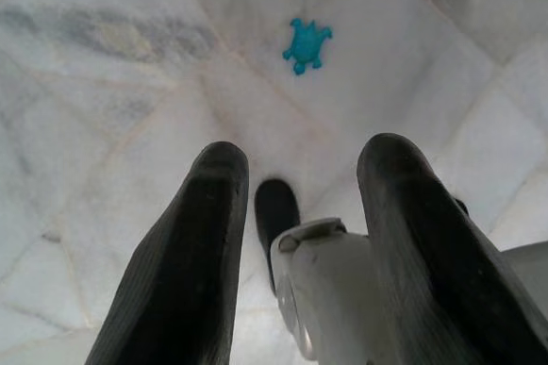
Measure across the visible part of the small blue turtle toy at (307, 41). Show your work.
True size ~ 9.1 cm
Edge pixels: (300, 74), (313, 21)
Apparent size = sqrt((313 - 300)**2 + (74 - 21)**2) = 55 px
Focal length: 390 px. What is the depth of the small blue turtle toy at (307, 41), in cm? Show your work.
Distance = focal length * true size / apparent size = 390 * 9.1 / 55 = 64.5 cm
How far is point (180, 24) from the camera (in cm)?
65.2
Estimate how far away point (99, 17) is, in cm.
65.0
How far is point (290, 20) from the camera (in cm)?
65.7
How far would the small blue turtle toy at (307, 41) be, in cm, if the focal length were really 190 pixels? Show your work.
Distance = focal length * true size / apparent size = 190 * 9.1 / 55 = 31.4 cm
